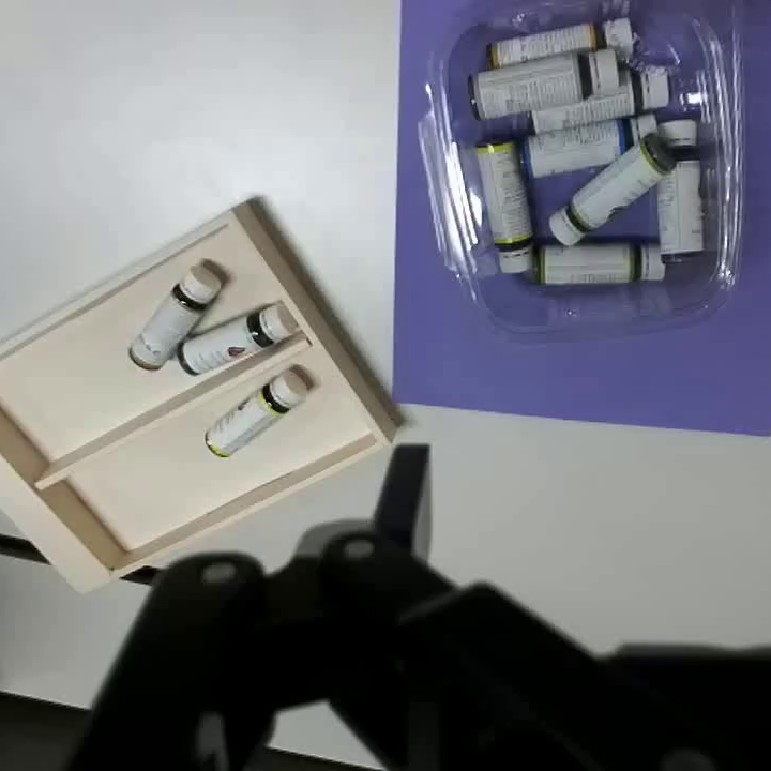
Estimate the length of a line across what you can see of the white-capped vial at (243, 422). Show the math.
Real size ≈ 8.4 cm
Opposite edges: (209, 449), (303, 378)
Apparent size = √((303 - 209)² + (449 - 378)²) = 118 px
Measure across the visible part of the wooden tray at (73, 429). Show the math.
Real size ≈ 18.6 cm
Opposite edges: (86, 294), (220, 526)
Apparent size = √((220 - 86)² + (526 - 294)²) = 268 px
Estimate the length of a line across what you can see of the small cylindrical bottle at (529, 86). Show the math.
Real size ≈ 8.0 cm
Opposite edges: (471, 98), (618, 68)
Apparent size = √((618 - 471)² + (98 - 68)²) = 150 px
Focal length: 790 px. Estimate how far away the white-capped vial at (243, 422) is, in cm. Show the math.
Depth = focal length · real size / apparent size = 790 · 8.4 / 118 = 56.2 cm
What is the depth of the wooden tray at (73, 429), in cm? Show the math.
Depth = focal length · real size / apparent size = 790 · 18.6 / 268 = 54.8 cm
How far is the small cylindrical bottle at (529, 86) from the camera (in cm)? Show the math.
Depth = focal length · real size / apparent size = 790 · 8.0 / 150 = 42.1 cm
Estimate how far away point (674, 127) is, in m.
0.435
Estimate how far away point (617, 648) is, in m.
0.616
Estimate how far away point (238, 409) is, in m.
0.533
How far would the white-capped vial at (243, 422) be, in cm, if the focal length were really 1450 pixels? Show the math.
Depth = focal length · real size / apparent size = 1450 · 8.4 / 118 = 103.2 cm
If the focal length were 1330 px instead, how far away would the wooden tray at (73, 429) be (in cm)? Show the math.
Depth = focal length · real size / apparent size = 1330 · 18.6 / 268 = 92.3 cm
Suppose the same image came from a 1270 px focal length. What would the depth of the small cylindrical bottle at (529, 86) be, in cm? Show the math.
Depth = focal length · real size / apparent size = 1270 · 8.0 / 150 = 67.7 cm
